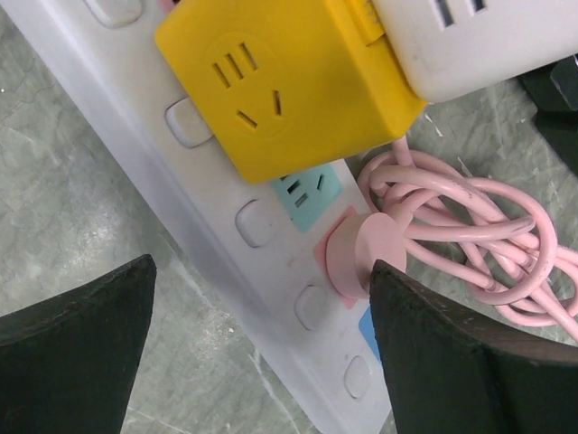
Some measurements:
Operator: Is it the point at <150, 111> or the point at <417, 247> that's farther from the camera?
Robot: The point at <417, 247>.
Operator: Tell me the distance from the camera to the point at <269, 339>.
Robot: Approximately 150 millimetres.
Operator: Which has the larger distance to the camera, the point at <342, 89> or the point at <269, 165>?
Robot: The point at <269, 165>.
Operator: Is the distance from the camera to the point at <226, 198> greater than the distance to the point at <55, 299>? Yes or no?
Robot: Yes.
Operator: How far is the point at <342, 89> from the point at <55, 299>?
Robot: Approximately 89 millimetres.
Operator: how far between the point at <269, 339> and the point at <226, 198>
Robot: Approximately 58 millimetres.
